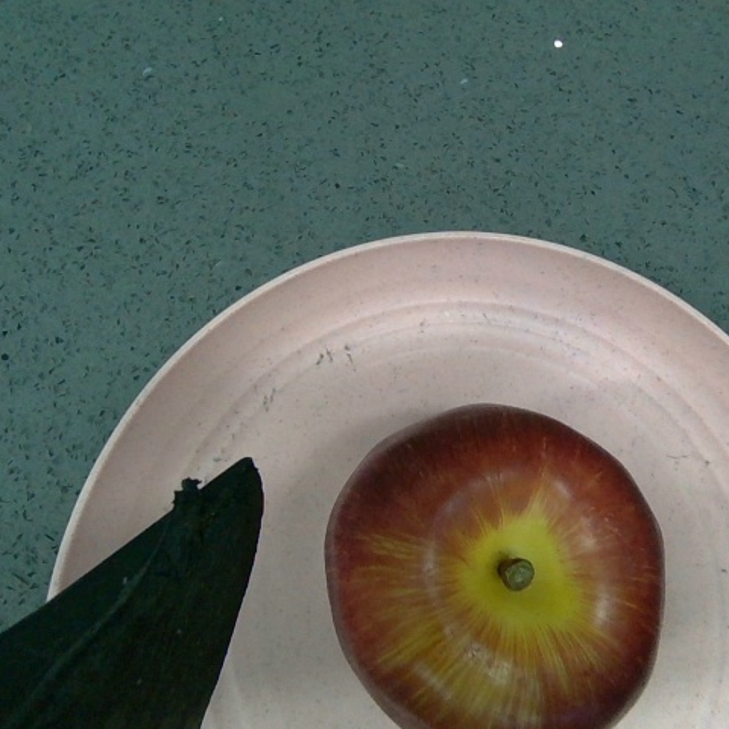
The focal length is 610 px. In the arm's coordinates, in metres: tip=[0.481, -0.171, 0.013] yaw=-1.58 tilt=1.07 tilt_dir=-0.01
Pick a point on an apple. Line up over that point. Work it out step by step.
Apple: pixel (495, 547)
Spot straight below the gripper: (500, 525)
Gap right in the image ≈ -0.001 m
Gap up in the image ≈ -0.004 m
Image right, in the arm's axes = (cos(yaw), sin(yaw)) = (cos(-1.58), sin(-1.58)) = (-0.009, -1.000)
Image up, in the arm's axes = (-sin(yaw), cos(yaw)) = (1.000, -0.009)
Move = gap right · image right + gap up · image up = -0.001 · (-0.009, -1.000) + (-0.004) · (1.000, -0.009) = (-0.004, 0.001) m
Target = tip + move = (0.481, -0.171) + (-0.004, 0.001) = (0.477, -0.170) m
Length of the move = √((-0.004)² + 0.001²) = 0.004 m
Already lined up (within 0.02 m)? 0.004 < 0.02, so yes
